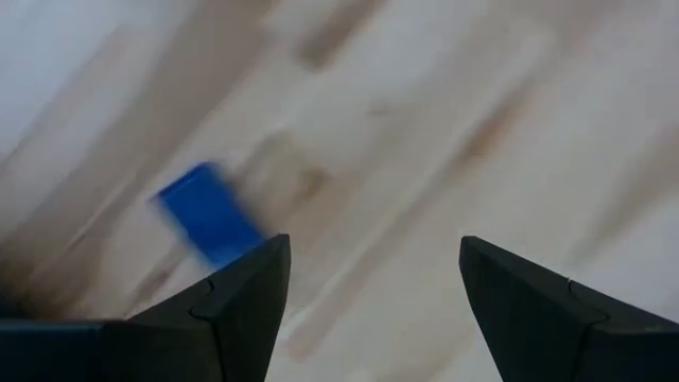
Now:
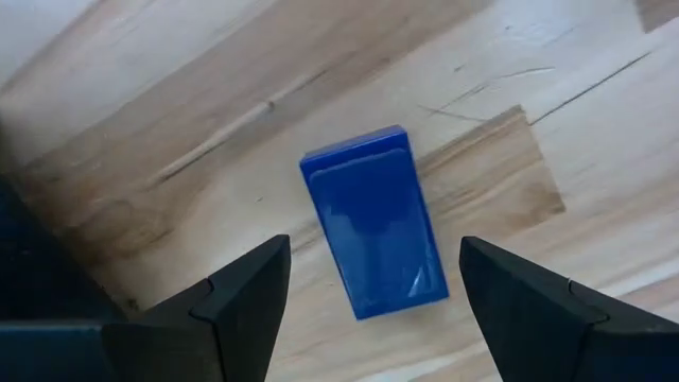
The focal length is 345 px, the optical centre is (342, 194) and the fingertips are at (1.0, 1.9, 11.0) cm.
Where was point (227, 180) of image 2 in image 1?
[118, 230]
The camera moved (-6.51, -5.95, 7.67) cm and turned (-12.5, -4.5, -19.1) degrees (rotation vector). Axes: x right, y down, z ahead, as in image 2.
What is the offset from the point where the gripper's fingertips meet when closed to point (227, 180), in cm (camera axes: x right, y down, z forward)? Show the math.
In image 1: (118, 230)
Lens distortion: small
With the camera's turn undone = (118, 230) rotated by (12.5, 4.5, 19.1) degrees = (163, 86)
Disparity in y = 86 - 180 = -94 px
Pixels from centre = 86 - 194 = -108 px
Depth = (focal length · move down - pixels from centre · move ahead) / disparity = (345 · (-5.95) - (-108) · 7.67) / (-94) = (-2052.75 - (-828.36)) / (-94) = -1224.39 / (-94) = 13.0 cm
Right of the camera = (x - centre x) · depth / focal length = (227 - 342) · 13.0 / 345 = -4.3 cm
Down from the camera = (y - centre y) · depth / focal length = (180 - 194) · 13.0 / 345 = -0.5 cm
Offset = (right, down, depth) - fingertips = (-4.3, -0.5, 13.0) - (1.0, 1.9, 11.0) = (-5.3, -2.4, 2.0) cm
Would closing now pinch that exact spot? no
